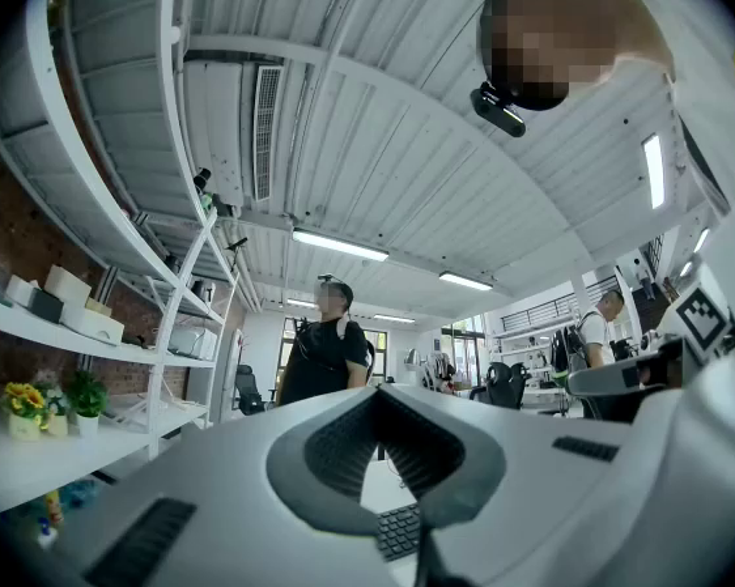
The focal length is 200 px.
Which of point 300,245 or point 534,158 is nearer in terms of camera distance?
point 534,158

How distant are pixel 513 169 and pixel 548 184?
0.689 meters

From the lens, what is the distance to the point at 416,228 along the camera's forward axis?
2.484 m

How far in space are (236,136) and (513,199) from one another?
2801mm

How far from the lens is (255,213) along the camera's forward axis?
7.294 ft

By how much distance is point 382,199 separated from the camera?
2.098 meters

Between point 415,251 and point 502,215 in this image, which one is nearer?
point 502,215

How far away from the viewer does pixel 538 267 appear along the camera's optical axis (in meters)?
2.990

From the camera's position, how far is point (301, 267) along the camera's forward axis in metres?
3.576

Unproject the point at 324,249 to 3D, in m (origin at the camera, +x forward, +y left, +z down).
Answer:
(3.029, 0.673, -0.700)

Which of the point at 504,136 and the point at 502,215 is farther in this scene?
the point at 502,215

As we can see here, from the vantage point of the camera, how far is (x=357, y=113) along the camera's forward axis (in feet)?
4.090

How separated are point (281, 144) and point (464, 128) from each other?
1603mm

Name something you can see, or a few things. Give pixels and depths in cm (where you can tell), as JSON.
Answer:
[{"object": "keyboard", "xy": [399, 530]}, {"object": "person", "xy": [326, 347], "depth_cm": 109.8}]

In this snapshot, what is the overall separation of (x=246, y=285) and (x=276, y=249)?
3.399 ft

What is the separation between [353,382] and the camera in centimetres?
102.2

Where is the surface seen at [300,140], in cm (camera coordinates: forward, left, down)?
(146.9, 62.7, -138.2)

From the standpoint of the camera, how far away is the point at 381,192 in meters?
2.016
